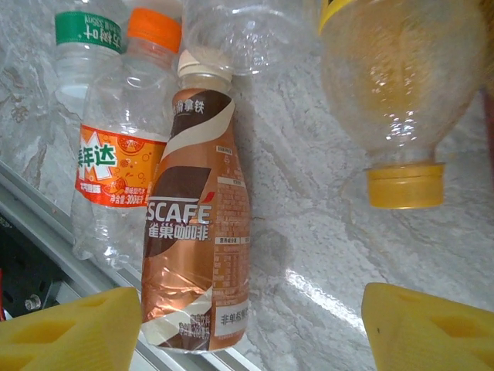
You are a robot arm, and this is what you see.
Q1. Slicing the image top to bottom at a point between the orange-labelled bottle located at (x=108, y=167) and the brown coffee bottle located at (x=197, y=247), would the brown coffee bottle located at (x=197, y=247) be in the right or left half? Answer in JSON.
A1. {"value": "right"}

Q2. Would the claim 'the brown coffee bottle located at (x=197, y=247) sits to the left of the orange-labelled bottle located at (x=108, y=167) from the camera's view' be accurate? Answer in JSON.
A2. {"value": "no"}

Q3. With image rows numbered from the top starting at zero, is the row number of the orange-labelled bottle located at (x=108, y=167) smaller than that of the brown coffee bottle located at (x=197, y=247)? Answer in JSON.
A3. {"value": "yes"}

